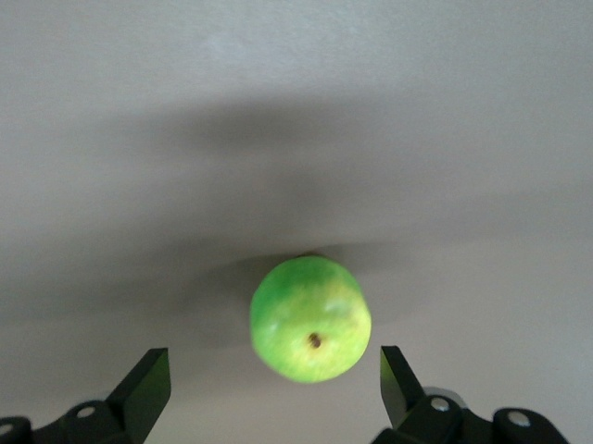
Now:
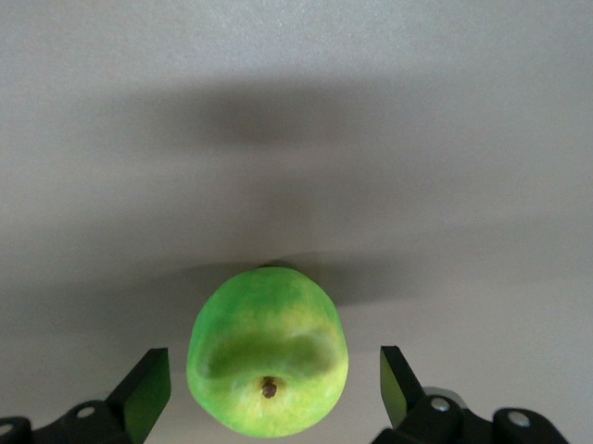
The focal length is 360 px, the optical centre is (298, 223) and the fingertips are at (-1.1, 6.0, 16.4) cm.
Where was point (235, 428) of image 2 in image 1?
[290, 374]
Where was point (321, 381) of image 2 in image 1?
[353, 334]
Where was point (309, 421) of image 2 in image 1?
[344, 365]
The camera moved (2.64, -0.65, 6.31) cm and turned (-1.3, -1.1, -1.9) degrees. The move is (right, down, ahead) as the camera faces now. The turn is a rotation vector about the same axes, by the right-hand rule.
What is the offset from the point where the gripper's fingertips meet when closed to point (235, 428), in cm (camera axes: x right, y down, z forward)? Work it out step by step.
In image 1: (290, 374)
Lens distortion: small
With the camera's turn undone = (290, 374) rotated by (1.3, 1.1, 1.9) degrees = (292, 364)
Parallax in y = 364 - 428 = -64 px
Pixels from centre = 364 - 223 = 141 px
Depth = (focal length × move down - pixels from centre × move ahead) / parallax = (360 × (-0.65) - 141 × 6.31) / (-64) = (-234 - 889.71) / (-64) = -1123.71 / (-64) = 17.6 cm
Right of the camera = (x - centre x) × depth / focal length = (235 - 298) × 17.6 / 360 = -3.1 cm
Down from the camera = (y - centre y) × depth / focal length = (428 - 223) × 17.6 / 360 = 10.0 cm
From the fingertips = (right, down, depth) - fingertips = (-3.1, 10.0, 17.6) - (-1.1, 6.0, 16.4) = (-2.0, 4.0, 1.2) cm
Would closing now pinch that exact spot? no
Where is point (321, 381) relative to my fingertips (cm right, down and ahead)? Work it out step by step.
In image 1: (353, 334)
Lens distortion: small
With the camera's turn undone = (353, 334) rotated by (1.3, 1.1, 1.9) degrees = (356, 327)
Parallax in y = 327 - 381 = -54 px
Pixels from centre = 327 - 223 = 104 px
Depth = (focal length × move down - pixels from centre × move ahead) / parallax = (360 × (-0.65) - 104 × 6.31) / (-54) = (-234 - 656.24) / (-54) = -890.24 / (-54) = 16.5 cm
Right of the camera = (x - centre x) × depth / focal length = (321 - 298) × 16.5 / 360 = 1.1 cm
Down from the camera = (y - centre y) × depth / focal length = (381 - 223) × 16.5 / 360 = 7.2 cm
From the fingertips = (right, down, depth) - fingertips = (1.1, 7.2, 16.5) - (-1.1, 6.0, 16.4) = (2.2, 1.2, 0.1) cm
Would closing now pinch that exact spot? maybe
